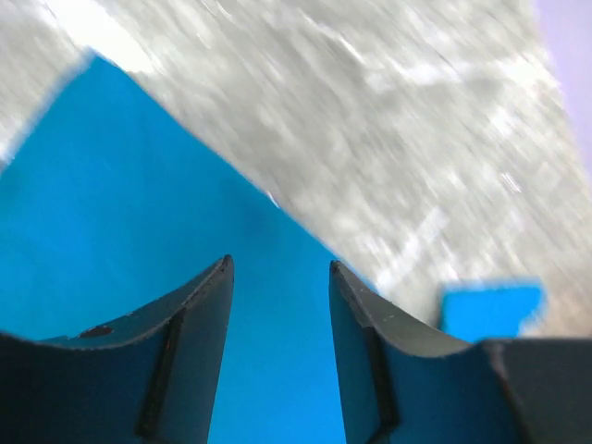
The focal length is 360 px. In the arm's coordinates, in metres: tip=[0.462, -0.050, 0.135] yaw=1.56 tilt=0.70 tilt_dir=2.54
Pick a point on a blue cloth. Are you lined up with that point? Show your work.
Blue cloth: at (120, 207)
Where the gripper would land if lowered vertically: (215, 201)
Error right in the picture ~ -0.060 m
Error up in the picture ~ 0.000 m
Picture right, in the arm's axes = (cos(yaw), sin(yaw)) = (cos(1.56), sin(1.56)) = (0.011, 1.000)
Picture up, in the arm's axes = (-sin(yaw), cos(yaw)) = (-1.000, 0.011)
Move = error right * picture right + error up * picture up = -0.060 * (0.011, 1.000) + 0.000 * (-1.000, 0.011) = (-0.001, -0.060) m
Target = tip + move = (0.462, -0.050) + (-0.001, -0.060) = (0.461, -0.110) m
Distance to move = sqrt((-0.001)**2 + (-0.060)**2) = 0.060 m
Lined up (within 0.02 m)? 0.060 >= 0.02, so no
